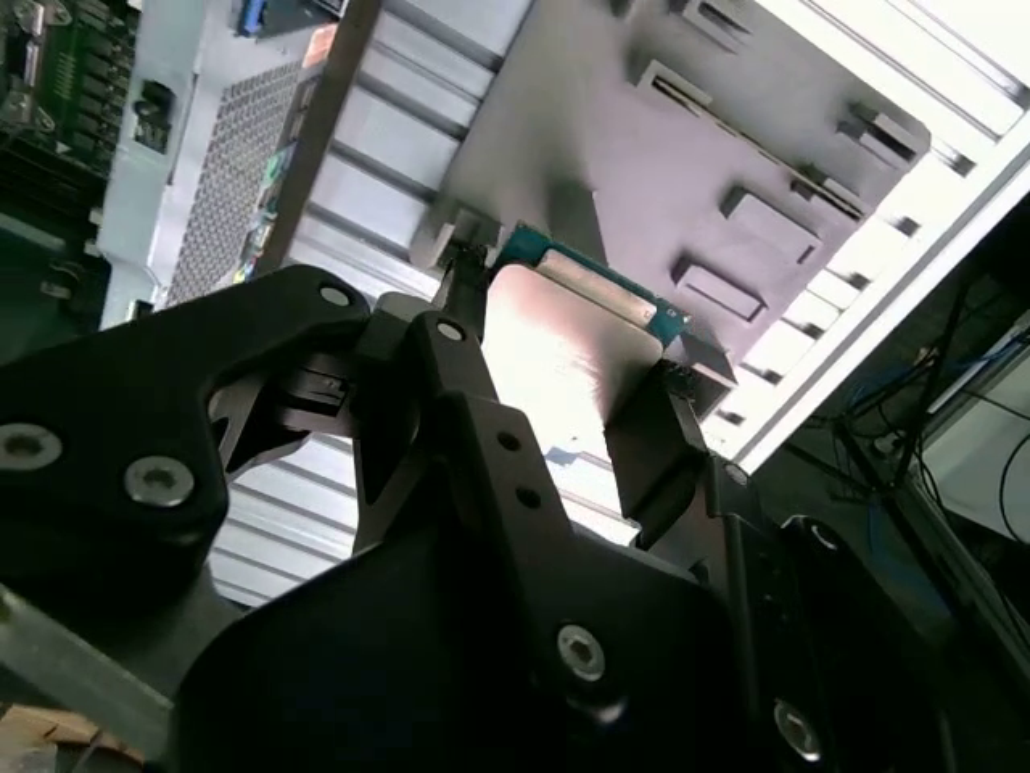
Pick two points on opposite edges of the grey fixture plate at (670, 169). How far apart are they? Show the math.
True size ≈ 21.6 cm
Edges: (493, 87), (829, 258)
Size in pixels = √((829 − 493)² + (258 − 87)²) = 377 px
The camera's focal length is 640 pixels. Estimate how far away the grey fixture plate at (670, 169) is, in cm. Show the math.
Depth = focal length × true size / size in pixels = 640 × 21.6 / 377 = 36.7 cm
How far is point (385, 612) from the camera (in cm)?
6.6
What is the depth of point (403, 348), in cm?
11.2
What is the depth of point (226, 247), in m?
0.298
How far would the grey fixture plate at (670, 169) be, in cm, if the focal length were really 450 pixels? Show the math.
Depth = focal length × true size / size in pixels = 450 × 21.6 / 377 = 25.8 cm
